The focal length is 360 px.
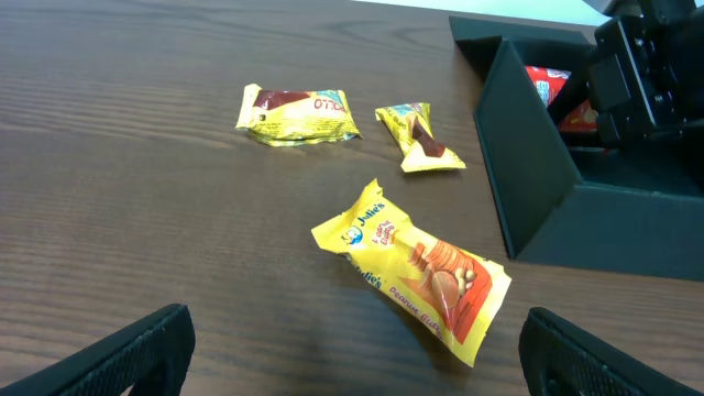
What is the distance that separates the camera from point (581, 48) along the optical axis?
305 millimetres

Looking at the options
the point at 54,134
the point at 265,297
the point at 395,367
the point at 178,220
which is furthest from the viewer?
the point at 54,134

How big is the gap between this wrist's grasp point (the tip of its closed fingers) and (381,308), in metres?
0.137

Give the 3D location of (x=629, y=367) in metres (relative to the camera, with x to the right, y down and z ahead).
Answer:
(0.049, 0.030, 0.063)

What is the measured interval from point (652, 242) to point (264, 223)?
10.00 inches

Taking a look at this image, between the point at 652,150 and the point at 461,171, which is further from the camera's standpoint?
the point at 652,150

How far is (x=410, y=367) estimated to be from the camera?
20.4cm

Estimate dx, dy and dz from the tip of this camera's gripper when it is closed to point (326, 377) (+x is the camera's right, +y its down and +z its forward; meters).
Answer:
(-0.015, 0.066, 0.102)

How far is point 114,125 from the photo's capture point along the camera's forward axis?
318 millimetres

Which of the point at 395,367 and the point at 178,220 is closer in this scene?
the point at 395,367

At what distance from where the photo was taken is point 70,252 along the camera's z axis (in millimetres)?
235

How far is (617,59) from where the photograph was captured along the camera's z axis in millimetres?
194

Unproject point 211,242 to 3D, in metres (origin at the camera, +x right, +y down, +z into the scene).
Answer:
(-0.100, 0.031, 0.248)

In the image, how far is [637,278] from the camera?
25.4 centimetres

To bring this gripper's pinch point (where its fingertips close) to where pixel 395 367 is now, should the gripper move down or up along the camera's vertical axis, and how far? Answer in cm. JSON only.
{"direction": "down", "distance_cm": 6.3}

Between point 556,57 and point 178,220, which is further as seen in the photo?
point 556,57

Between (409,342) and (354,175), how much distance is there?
14.1cm

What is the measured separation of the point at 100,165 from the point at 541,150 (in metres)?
0.332

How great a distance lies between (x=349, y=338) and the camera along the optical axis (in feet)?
0.699

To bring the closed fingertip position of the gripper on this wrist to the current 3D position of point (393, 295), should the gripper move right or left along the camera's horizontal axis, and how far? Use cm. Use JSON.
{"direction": "right", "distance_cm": 2.5}

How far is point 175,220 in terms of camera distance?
258 mm

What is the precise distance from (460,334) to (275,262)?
12.5cm

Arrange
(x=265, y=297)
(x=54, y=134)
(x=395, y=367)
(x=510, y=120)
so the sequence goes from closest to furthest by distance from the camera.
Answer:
(x=395, y=367), (x=265, y=297), (x=510, y=120), (x=54, y=134)

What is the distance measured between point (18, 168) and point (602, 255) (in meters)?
0.437

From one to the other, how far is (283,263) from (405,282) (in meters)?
0.083

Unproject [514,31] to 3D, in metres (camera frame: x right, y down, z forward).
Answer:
(0.229, -0.240, 0.509)

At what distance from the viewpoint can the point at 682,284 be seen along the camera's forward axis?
0.254m
